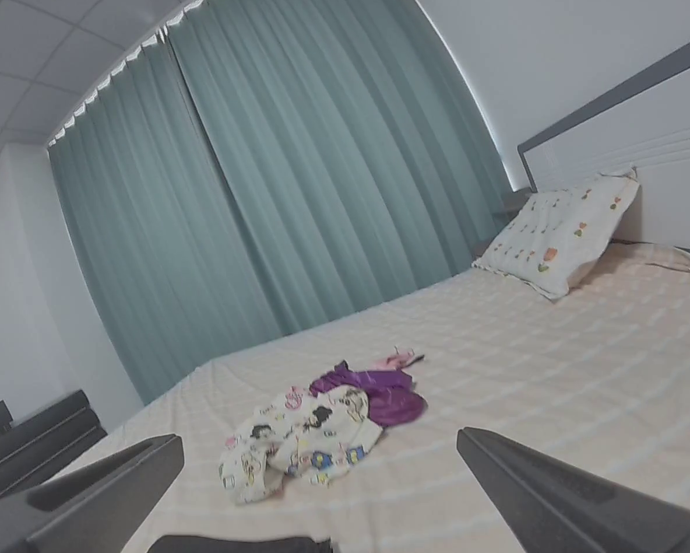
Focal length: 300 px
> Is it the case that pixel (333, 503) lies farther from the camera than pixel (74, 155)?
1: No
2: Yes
1
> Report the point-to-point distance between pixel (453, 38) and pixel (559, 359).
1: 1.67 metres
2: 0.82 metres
1
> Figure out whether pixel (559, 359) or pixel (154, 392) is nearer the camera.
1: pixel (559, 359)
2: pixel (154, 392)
1
